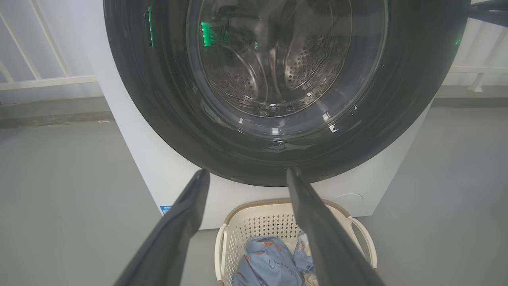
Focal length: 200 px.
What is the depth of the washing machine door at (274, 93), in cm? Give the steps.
Real size ≈ 46.0 cm
Endpoints: (128, 93), (435, 93)
Size in the image = 435 − 128 = 307 px
Distance = focal length × real size / size in the image = 200 × 46.0 / 307 = 30.0 cm
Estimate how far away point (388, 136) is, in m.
0.335
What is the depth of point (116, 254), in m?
0.493
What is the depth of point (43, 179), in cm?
71.3
